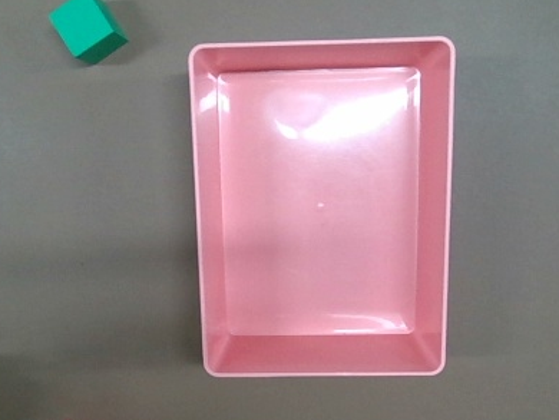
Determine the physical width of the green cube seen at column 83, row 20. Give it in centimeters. 5 centimeters
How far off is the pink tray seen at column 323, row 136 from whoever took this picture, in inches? 24 inches
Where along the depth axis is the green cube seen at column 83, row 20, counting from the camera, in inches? 22 inches
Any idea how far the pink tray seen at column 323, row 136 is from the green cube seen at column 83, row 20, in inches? 11 inches
